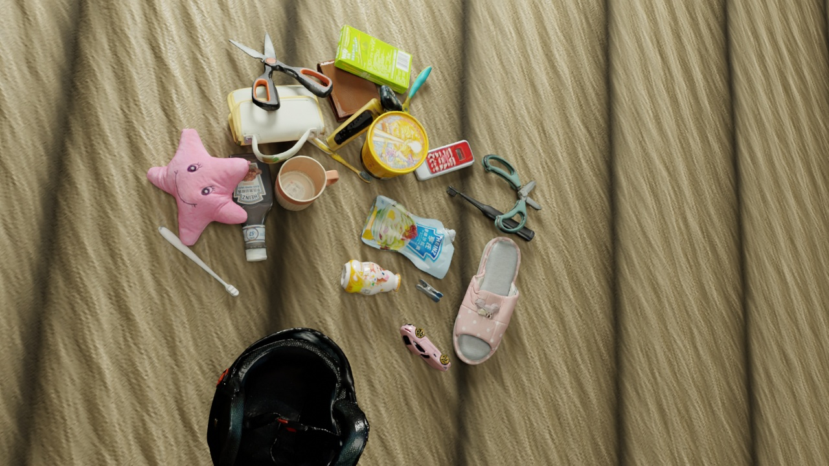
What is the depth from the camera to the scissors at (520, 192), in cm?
125.5
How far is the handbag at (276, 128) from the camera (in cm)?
106.5
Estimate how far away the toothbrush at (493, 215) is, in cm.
124.9
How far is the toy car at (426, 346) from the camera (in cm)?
114.2
